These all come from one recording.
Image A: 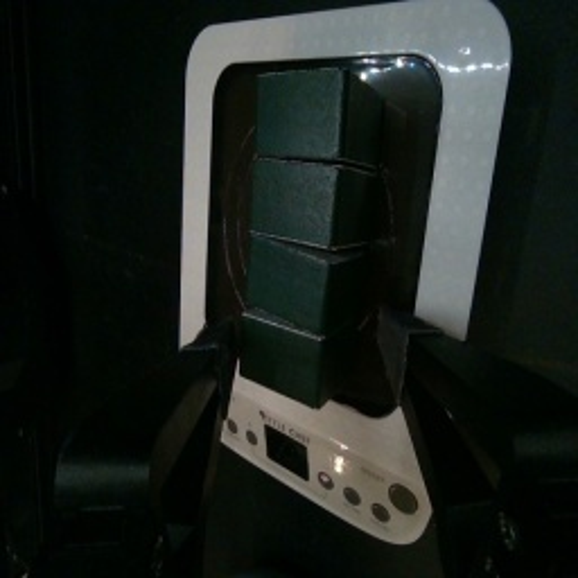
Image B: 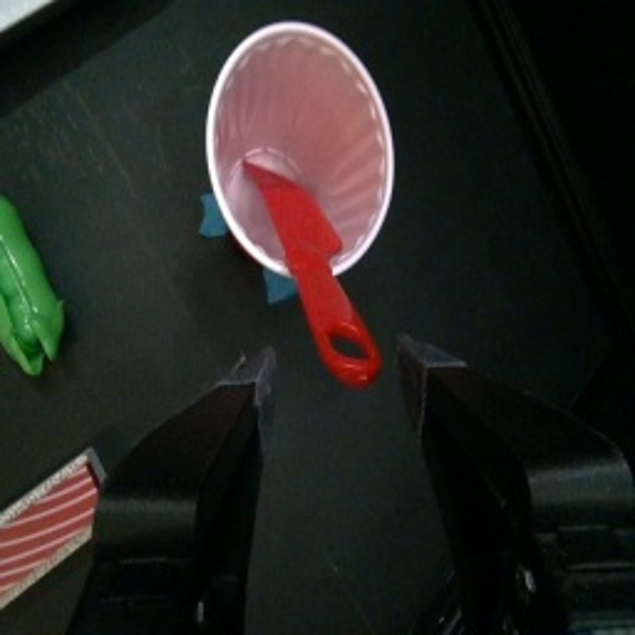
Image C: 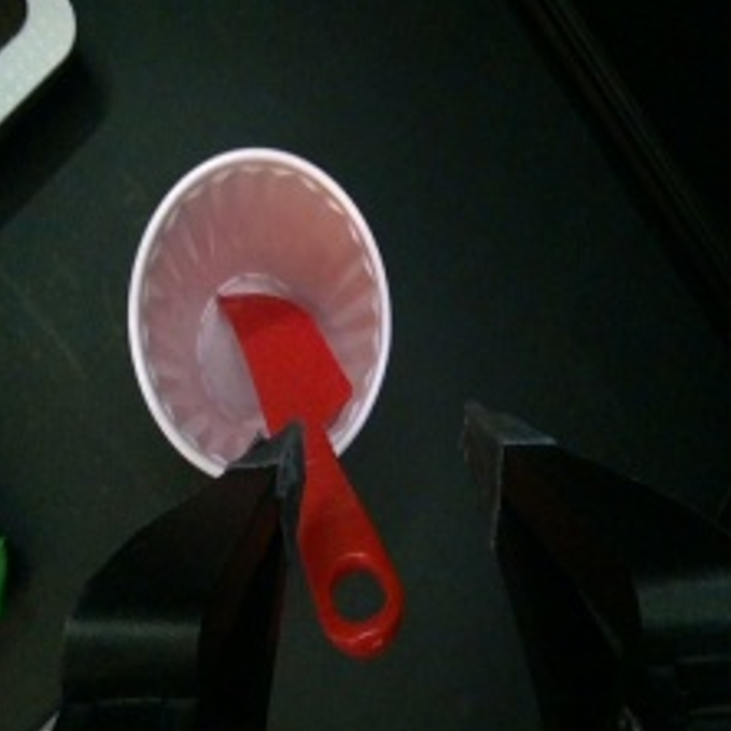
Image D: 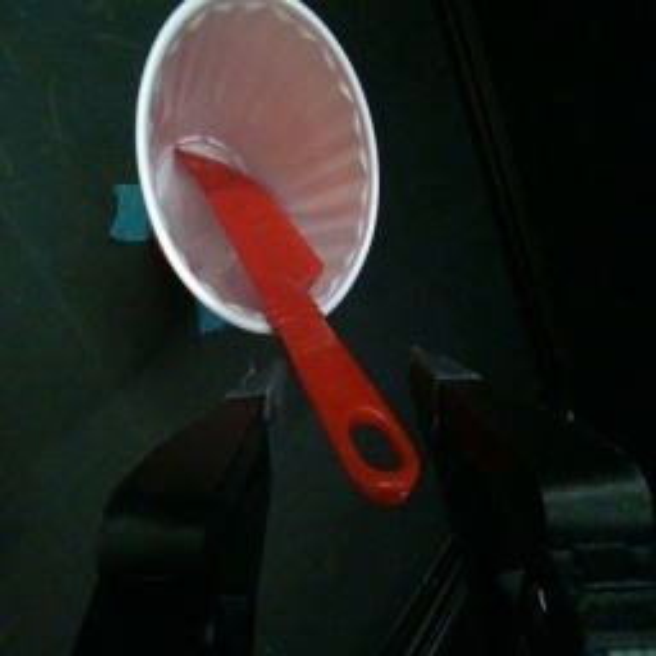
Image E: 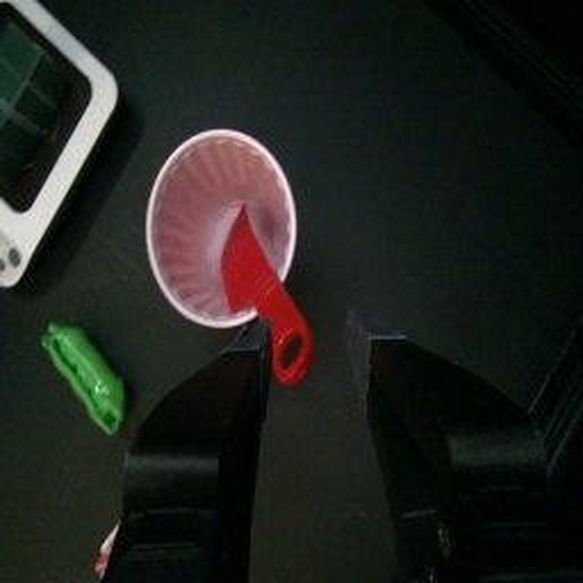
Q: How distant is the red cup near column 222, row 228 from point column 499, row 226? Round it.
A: roughly 0.27 m
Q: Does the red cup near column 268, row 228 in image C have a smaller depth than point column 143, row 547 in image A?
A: no
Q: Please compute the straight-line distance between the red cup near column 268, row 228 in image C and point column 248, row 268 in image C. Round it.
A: roughly 0.05 m
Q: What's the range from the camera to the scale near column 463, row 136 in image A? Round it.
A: roughly 0.13 m
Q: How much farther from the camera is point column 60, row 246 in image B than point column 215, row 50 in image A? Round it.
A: 0.08 m
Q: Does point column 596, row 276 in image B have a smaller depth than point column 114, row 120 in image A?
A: no
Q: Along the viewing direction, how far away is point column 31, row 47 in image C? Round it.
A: roughly 0.26 m
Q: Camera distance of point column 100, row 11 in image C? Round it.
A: roughly 0.30 m
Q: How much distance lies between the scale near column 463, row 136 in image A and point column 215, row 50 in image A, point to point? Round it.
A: roughly 0.13 m
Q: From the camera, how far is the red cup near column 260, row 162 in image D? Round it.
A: roughly 0.24 m
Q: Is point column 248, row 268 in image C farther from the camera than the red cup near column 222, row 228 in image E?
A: no
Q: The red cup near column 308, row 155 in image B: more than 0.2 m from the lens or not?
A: yes
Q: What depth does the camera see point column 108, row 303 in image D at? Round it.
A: roughly 0.22 m
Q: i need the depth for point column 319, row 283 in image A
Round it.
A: roughly 0.13 m
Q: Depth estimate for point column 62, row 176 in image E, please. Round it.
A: roughly 0.32 m
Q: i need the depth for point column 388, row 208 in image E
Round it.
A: roughly 0.35 m
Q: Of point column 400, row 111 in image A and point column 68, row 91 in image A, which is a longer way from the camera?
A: point column 68, row 91 in image A
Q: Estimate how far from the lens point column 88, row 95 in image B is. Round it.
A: roughly 0.27 m
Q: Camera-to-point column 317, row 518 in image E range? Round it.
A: roughly 0.34 m
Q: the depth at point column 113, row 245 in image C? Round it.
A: roughly 0.29 m
